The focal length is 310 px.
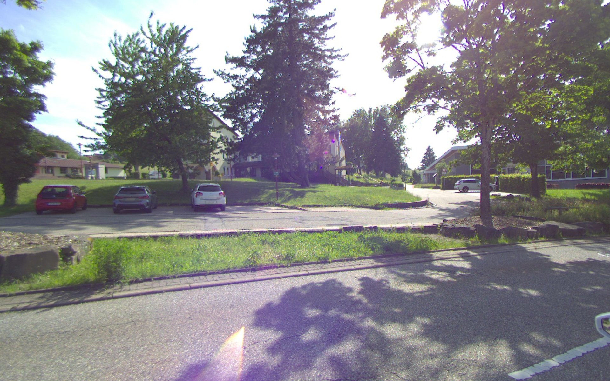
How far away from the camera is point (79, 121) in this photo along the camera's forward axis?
21.3 metres

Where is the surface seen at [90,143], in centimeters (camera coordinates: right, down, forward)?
(-1444, -316, 2081)

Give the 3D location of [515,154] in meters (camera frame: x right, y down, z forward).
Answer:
(15.71, -2.77, 23.57)

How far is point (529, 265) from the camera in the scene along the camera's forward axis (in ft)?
20.7

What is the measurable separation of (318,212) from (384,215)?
3544 mm

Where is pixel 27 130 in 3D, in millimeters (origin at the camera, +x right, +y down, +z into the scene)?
(-15875, -3429, 17732)

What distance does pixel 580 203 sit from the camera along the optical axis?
12.5 meters

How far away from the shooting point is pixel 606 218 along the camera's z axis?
1112cm

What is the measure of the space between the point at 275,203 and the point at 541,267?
58.7ft

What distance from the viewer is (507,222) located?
10.2 m

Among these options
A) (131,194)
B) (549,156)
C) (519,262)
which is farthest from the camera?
(549,156)

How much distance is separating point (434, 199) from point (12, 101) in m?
28.0

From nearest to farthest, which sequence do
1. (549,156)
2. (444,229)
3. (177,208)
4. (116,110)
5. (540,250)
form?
(540,250) → (444,229) → (177,208) → (116,110) → (549,156)

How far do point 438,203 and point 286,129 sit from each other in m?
15.2

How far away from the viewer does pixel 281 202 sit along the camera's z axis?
22.4 metres

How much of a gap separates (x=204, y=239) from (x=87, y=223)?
7445 mm

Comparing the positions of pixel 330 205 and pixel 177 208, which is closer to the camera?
pixel 177 208

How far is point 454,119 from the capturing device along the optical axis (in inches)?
378

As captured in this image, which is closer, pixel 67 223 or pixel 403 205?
pixel 67 223

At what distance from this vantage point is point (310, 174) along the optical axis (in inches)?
2479

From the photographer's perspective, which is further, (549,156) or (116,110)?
(549,156)

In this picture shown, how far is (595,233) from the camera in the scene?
34.6 feet

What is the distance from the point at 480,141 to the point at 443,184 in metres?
38.6
